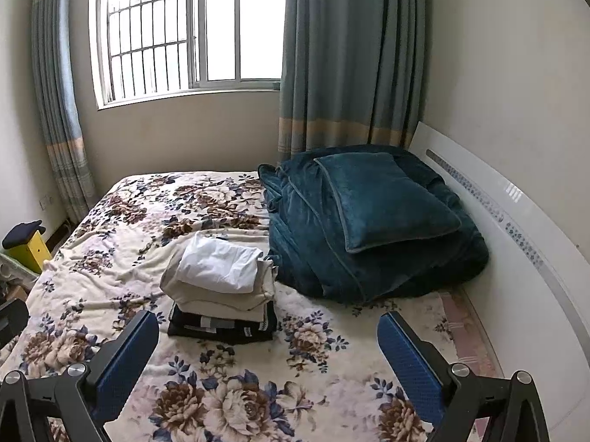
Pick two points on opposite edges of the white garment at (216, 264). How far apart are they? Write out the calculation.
Real size ~ 21.0 cm
Edge pixels: (182, 256), (256, 275)
Size in the image = sqrt((256 - 182)**2 + (275 - 256)**2) = 76 px
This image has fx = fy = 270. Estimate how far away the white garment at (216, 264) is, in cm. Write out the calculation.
Depth = focal length * real size / size in the image = 270 * 21.0 / 76 = 74.6 cm
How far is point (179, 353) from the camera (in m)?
0.633
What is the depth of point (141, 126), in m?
1.546
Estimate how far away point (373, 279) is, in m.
0.752
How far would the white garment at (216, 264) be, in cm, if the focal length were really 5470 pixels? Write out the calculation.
Depth = focal length * real size / size in the image = 5470 * 21.0 / 76 = 1511.4 cm
